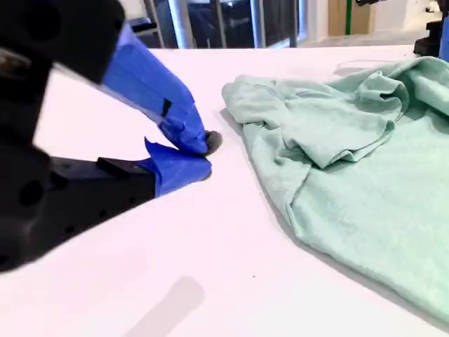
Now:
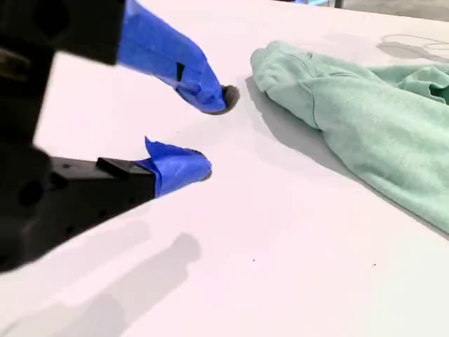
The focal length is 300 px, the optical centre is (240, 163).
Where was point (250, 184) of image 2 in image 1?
[240, 200]
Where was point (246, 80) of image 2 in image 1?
[221, 112]
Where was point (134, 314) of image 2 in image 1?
out of view
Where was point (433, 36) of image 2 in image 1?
[380, 59]
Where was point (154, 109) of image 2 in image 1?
[137, 148]
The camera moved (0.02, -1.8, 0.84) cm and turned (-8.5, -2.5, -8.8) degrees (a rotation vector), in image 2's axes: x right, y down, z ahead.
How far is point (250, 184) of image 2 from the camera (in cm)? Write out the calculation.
In image 1: (240, 200)
Lens distortion: small
With the camera's turn undone = (240, 200) rotated by (8.5, 2.5, 8.8) degrees = (251, 156)
Parallax in y = 156 - 184 = -28 px
Pixels from centre = 156 - 163 = -7 px
Depth = (focal length × move down - pixels from centre × move ahead) / parallax = (300 × (-1.8) - (-7) × 0.84) / (-28) = (-540 - (-5.88)) / (-28) = -534.12 / (-28) = 19.1 cm
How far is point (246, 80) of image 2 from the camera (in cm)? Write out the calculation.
In image 1: (221, 112)
Lens distortion: too large to triangulate
Depth ≈ 34.9 cm
